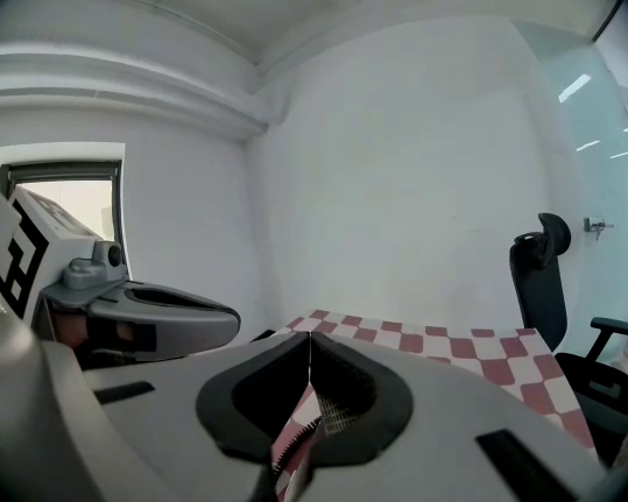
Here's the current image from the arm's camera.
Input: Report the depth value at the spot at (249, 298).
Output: Somewhere near 1.55 m.
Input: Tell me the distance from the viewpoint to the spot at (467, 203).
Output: 0.75 m or so.
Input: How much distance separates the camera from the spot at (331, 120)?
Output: It's about 1.03 m away.
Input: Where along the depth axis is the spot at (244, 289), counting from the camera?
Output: Its depth is about 1.50 m.
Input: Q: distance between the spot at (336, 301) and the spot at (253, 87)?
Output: It comes to 2.19 m.
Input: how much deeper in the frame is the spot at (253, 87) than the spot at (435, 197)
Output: About 0.50 m further away.
